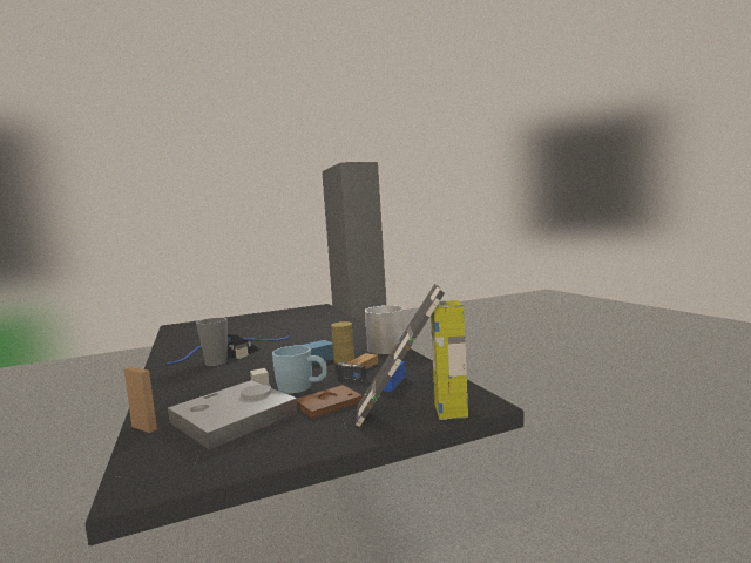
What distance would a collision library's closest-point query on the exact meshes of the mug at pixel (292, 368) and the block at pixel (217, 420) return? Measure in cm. 3
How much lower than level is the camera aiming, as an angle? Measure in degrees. 8
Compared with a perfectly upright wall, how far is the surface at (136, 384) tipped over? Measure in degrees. 1
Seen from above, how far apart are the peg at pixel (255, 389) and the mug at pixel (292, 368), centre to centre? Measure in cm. 10
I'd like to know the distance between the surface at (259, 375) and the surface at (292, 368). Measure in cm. 9
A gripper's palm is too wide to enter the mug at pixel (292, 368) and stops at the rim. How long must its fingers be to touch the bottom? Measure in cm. 7
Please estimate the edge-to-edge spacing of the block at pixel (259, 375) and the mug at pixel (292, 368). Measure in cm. 2
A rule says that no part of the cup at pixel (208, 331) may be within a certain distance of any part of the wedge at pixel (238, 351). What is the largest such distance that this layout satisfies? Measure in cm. 1
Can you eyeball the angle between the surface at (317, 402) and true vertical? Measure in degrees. 85
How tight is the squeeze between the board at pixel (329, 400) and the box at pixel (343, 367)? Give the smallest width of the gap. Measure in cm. 6
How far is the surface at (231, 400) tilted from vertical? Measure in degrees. 90
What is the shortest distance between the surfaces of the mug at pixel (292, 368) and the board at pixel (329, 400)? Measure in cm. 3
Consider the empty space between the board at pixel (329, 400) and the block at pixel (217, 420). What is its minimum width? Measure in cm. 1
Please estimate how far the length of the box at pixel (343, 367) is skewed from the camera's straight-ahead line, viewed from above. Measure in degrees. 56
